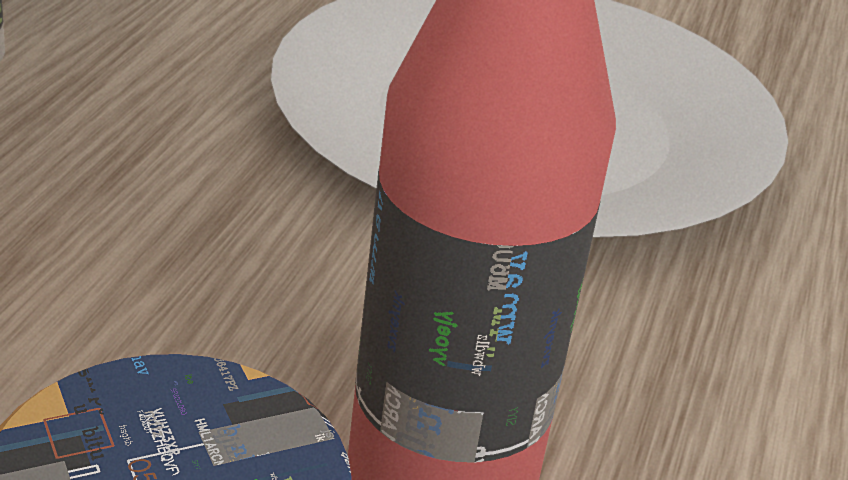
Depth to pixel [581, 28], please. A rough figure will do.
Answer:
333 millimeters
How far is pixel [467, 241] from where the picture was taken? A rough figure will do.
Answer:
349 millimeters
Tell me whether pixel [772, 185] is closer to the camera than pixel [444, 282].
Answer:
no
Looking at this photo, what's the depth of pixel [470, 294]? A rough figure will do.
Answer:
358 millimeters
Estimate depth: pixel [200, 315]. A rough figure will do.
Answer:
496 millimeters
